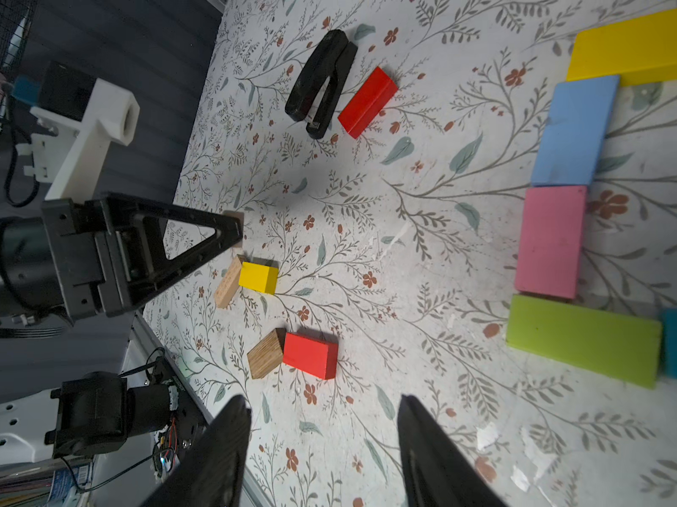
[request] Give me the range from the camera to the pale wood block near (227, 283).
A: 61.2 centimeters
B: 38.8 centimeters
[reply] B
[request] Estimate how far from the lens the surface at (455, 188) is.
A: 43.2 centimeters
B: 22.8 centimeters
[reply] B
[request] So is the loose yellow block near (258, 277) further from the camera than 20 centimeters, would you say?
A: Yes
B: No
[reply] A
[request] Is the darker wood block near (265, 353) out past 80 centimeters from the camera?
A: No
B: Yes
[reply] A
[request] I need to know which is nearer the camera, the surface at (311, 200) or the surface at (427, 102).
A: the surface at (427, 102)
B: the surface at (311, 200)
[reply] A
